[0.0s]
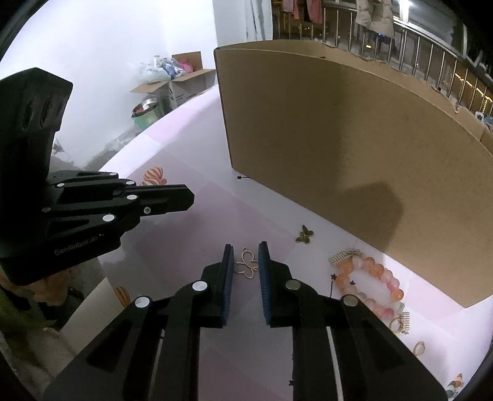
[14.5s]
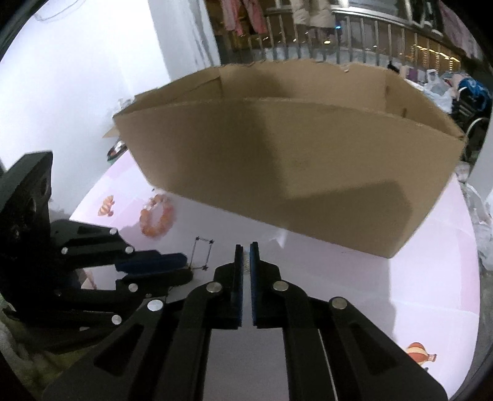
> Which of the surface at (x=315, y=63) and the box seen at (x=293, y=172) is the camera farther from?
The surface at (x=315, y=63).
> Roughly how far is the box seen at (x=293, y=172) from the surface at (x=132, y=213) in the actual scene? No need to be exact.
~21cm.
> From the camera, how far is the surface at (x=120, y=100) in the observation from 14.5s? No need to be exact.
~100cm.
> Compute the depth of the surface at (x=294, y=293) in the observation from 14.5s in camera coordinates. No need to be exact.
~7cm.
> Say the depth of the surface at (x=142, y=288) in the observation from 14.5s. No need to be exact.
~11cm.
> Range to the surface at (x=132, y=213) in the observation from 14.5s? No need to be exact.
~22cm.
